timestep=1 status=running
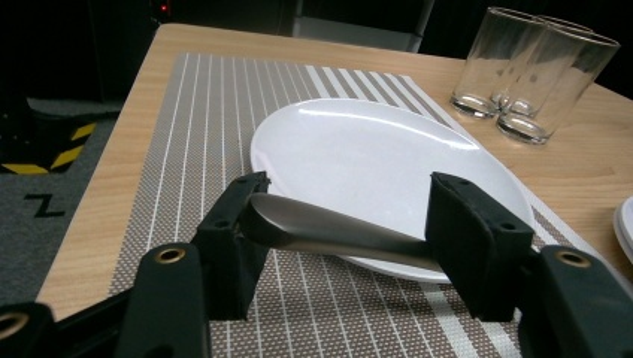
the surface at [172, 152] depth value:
0.264 m.
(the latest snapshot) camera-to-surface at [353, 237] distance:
0.094 m.
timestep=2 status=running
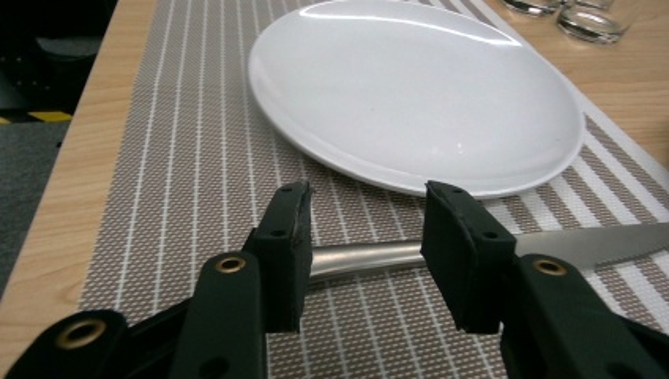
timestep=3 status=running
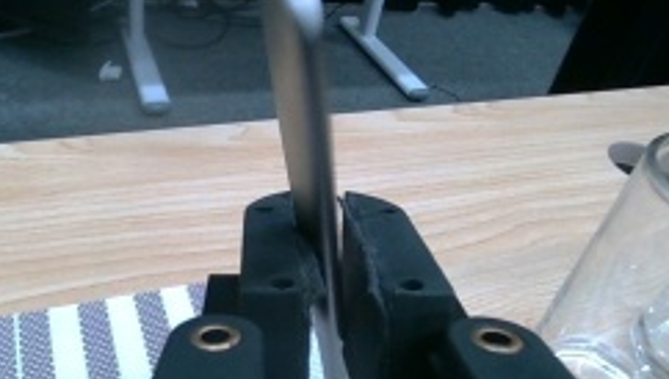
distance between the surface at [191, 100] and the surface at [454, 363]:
1.661 m.
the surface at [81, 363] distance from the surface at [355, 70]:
1.787 m.
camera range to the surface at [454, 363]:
0.076 m.
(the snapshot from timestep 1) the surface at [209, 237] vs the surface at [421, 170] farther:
The surface at [421, 170].
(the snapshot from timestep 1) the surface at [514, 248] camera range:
0.074 m.
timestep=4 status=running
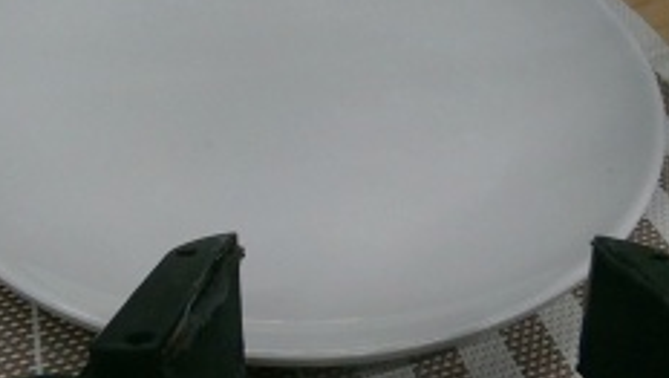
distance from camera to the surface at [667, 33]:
0.270 m.
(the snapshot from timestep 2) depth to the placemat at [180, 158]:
0.230 m.
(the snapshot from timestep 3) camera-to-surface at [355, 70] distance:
1.964 m.
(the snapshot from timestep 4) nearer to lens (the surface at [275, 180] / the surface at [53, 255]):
The surface at [53, 255].
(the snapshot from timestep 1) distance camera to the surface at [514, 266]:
0.075 m.
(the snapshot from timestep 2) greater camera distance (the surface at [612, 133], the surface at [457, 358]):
The surface at [612, 133].
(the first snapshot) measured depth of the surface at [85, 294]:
0.141 m.
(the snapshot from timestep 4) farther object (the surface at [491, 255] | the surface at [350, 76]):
The surface at [350, 76].
